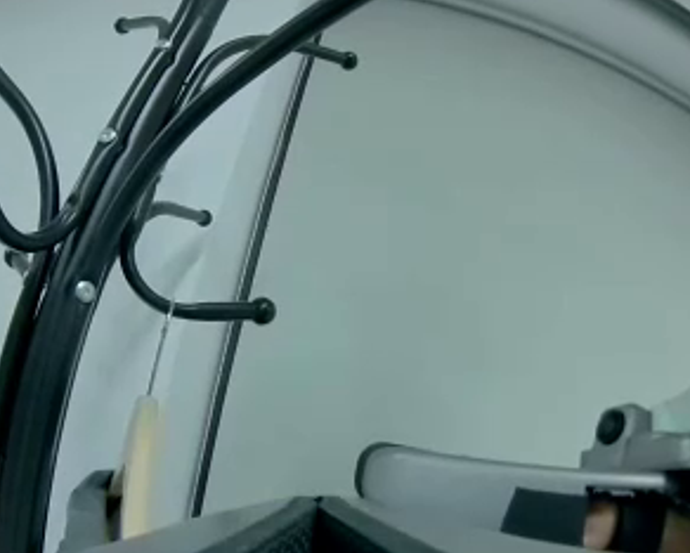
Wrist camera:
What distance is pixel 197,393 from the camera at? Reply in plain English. From the viewpoint of this photo, pixel 197,393 is 49 centimetres away.
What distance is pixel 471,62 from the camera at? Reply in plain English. From the viewpoint of this photo, pixel 471,62 is 92 centimetres away.
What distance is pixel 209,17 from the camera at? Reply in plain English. From the viewpoint of this photo, pixel 209,17 is 27 centimetres away.
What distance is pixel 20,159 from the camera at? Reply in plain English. From the viewpoint of this photo, pixel 20,159 is 50 centimetres away.
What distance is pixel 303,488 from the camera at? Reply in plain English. From the viewpoint of this photo, pixel 303,488 is 52 centimetres away.
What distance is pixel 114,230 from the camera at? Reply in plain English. From the viewpoint of this photo, pixel 114,230 is 19 centimetres away.
